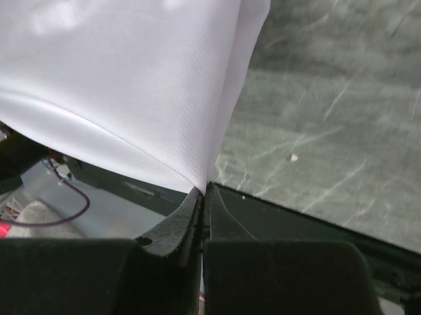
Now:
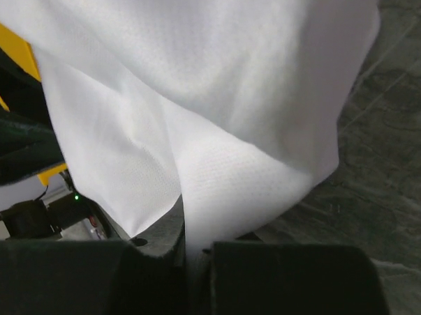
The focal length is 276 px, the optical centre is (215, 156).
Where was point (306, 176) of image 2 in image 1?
moved
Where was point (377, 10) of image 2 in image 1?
out of view
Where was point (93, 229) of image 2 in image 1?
[60, 174]
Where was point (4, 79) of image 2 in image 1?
out of view
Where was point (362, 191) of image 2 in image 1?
moved
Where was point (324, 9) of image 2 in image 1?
out of view
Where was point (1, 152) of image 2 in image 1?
out of view
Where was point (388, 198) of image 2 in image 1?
moved
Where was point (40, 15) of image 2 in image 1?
out of view
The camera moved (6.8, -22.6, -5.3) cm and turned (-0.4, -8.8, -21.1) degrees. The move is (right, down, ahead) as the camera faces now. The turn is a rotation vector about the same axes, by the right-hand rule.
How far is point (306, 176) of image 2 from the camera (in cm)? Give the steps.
Same point in image 1: it moved, so can't triangulate
Estimated depth ~ 8.6 cm
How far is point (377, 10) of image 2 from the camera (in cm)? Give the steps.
Same point in image 1: out of view, so can't triangulate
Estimated depth ~ 6.4 cm
